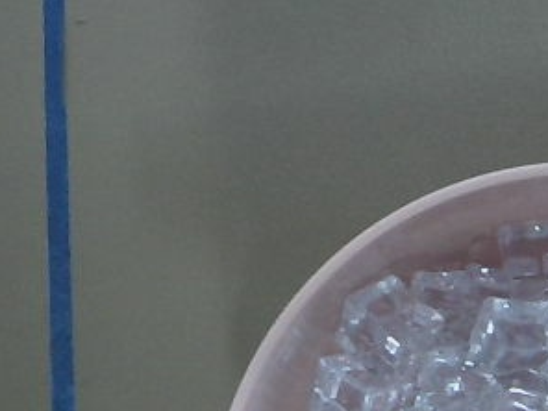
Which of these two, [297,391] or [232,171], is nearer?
[297,391]

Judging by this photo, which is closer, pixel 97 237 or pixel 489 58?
pixel 489 58

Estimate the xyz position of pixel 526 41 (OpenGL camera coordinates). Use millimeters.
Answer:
(97, 63, -323)

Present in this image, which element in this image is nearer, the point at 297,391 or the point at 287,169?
the point at 297,391

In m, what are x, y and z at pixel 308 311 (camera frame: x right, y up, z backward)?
(0.010, -0.029, -0.242)

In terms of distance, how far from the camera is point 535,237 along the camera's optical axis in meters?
0.256

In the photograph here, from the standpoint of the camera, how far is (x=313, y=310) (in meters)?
0.244

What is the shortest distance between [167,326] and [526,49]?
0.177 meters

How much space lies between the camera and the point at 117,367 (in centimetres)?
34.8

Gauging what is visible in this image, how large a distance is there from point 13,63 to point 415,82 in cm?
17.0

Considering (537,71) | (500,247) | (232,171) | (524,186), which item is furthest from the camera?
(232,171)

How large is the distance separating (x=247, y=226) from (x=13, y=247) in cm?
9.9

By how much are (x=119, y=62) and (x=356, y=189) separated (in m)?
0.113

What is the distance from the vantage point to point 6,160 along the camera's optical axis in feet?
1.188

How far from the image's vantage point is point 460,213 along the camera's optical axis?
0.779 ft

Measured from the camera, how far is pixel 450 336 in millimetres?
272

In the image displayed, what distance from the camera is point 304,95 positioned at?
339 mm

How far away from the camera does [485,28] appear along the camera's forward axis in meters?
0.326

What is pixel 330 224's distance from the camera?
33.4 centimetres

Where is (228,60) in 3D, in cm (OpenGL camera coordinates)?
(-1.9, 5.9, -34.6)

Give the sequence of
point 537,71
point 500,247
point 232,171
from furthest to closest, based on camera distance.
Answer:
point 232,171 → point 537,71 → point 500,247

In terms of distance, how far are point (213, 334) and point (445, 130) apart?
0.120 meters
